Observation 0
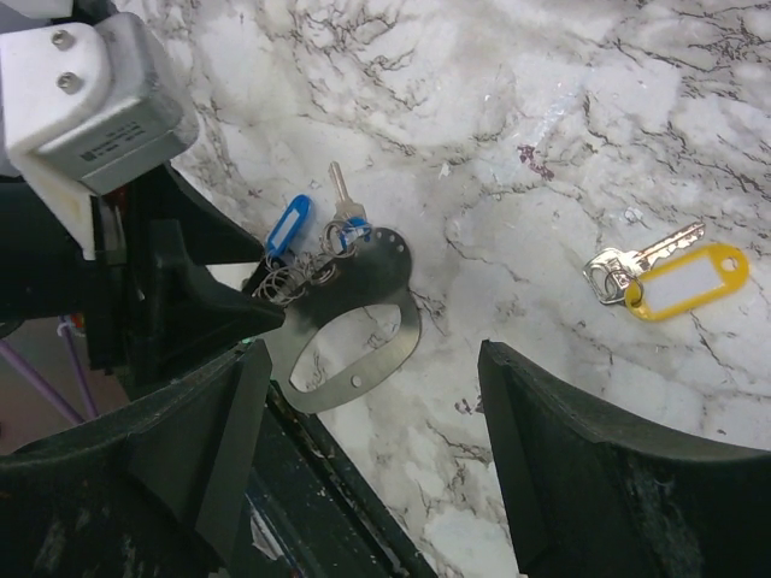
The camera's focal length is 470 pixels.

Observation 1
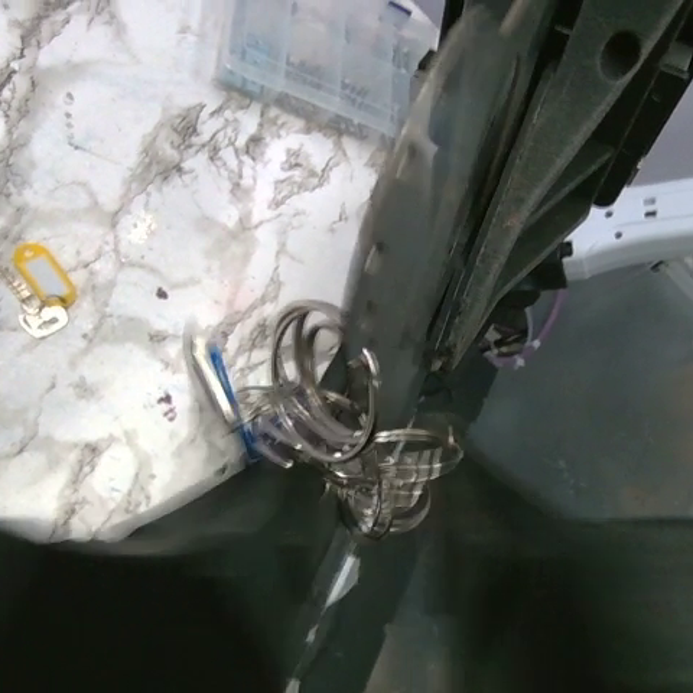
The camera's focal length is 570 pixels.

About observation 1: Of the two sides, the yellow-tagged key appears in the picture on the left.
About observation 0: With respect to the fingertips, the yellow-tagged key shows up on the right side of the frame.
